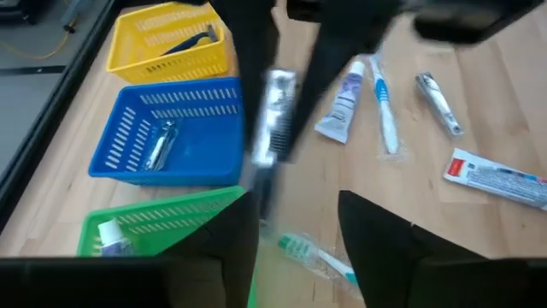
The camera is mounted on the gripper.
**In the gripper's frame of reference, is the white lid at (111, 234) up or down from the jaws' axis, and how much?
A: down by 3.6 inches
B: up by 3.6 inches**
A

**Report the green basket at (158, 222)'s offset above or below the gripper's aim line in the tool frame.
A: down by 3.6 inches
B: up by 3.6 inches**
A

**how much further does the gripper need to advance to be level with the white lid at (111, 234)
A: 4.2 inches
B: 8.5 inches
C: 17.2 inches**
A

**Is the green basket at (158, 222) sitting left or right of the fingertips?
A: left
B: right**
A

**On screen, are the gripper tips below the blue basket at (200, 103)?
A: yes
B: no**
A

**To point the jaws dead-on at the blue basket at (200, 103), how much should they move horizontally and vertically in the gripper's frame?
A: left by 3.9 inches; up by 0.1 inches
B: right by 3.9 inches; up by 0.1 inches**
A

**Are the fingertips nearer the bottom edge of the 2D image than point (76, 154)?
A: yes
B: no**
A

